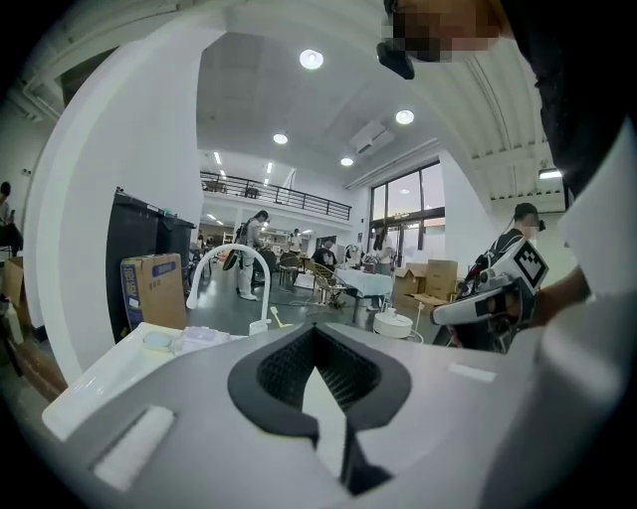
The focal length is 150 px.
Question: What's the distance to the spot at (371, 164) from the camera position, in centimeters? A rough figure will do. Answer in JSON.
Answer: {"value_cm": 582}

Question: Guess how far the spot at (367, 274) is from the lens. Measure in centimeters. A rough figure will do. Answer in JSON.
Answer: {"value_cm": 188}

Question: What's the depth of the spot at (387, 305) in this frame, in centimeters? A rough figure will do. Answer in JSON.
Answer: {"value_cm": 186}

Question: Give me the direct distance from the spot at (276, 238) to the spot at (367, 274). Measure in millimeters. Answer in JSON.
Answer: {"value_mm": 5048}

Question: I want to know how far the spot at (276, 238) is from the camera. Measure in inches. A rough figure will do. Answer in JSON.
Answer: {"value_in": 246}

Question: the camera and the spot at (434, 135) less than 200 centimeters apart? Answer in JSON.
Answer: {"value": false}

